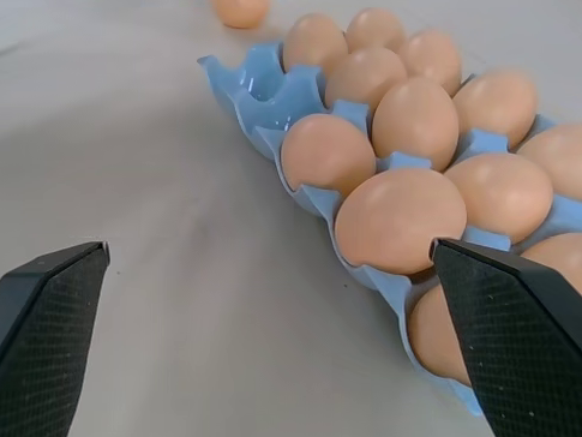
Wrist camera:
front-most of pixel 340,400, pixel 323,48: Pixel 340,400.
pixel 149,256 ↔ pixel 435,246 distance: 14.4 cm.
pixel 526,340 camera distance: 7.4 cm.
